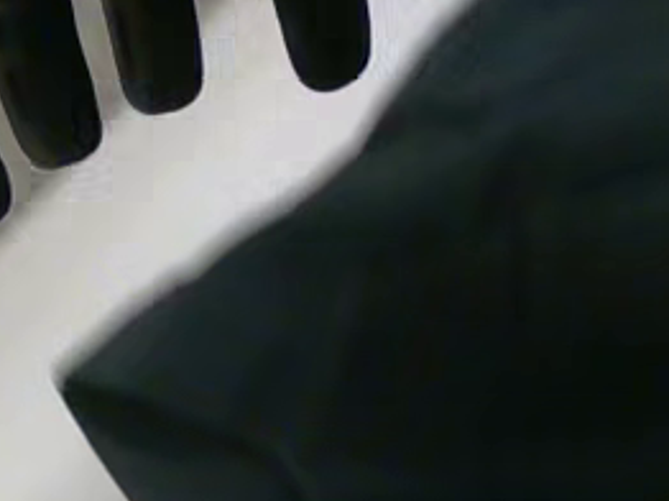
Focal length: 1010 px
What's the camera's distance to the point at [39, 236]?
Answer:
55.4cm
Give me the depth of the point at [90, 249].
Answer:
48.8cm
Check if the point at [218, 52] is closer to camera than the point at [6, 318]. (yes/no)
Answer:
No
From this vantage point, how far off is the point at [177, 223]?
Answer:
44.2cm
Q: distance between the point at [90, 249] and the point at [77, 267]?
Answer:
1.3cm
